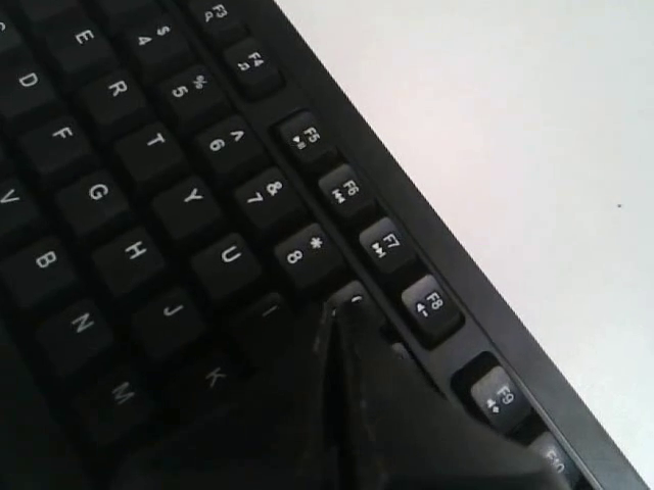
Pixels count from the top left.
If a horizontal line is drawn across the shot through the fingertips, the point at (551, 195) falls above it.
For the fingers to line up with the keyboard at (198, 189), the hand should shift 35 millimetres to the left.
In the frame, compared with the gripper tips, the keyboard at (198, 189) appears higher.
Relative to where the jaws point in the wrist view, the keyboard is 35 millimetres up.
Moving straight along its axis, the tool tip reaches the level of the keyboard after 30 millimetres.
